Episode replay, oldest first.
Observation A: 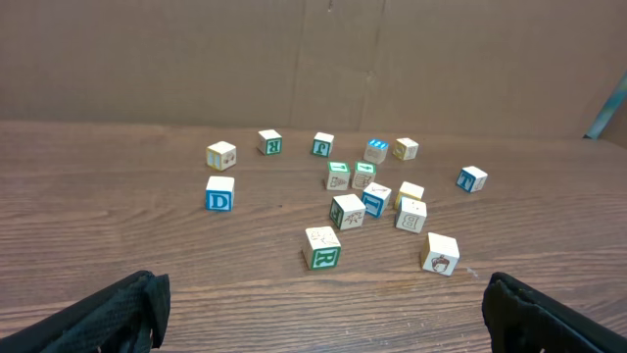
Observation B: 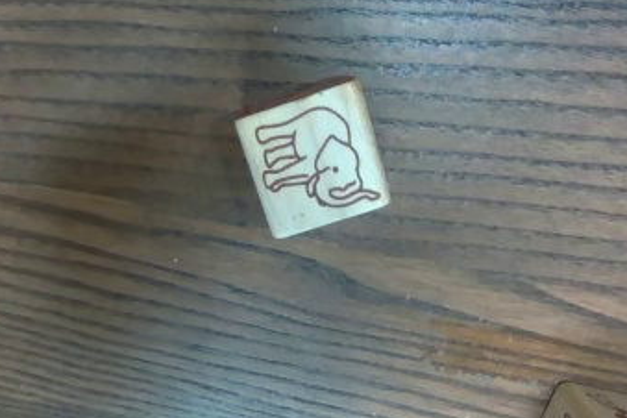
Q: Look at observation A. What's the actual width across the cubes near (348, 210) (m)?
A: 0.043
